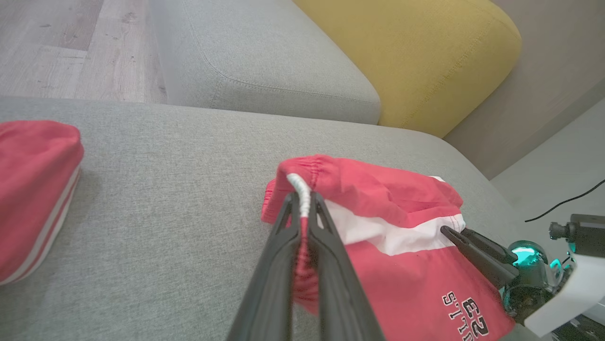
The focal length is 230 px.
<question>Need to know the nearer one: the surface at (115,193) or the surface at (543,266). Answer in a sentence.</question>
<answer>Comparing the surface at (115,193) with the surface at (543,266), the nearer to the camera is the surface at (115,193).</answer>
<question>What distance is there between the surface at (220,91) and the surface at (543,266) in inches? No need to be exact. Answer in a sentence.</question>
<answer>The Euclidean distance from the surface at (220,91) to the surface at (543,266) measures 21 inches.</answer>
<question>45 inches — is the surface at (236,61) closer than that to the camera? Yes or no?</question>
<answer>Yes.</answer>
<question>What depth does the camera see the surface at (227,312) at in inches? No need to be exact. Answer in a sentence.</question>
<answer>The surface at (227,312) is at a depth of 6 inches.</answer>
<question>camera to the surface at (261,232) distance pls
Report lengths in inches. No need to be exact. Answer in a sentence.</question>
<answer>Seen from the camera, the surface at (261,232) lies at a depth of 8 inches.</answer>
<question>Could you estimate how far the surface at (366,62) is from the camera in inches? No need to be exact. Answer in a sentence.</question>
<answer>Seen from the camera, the surface at (366,62) lies at a depth of 33 inches.</answer>
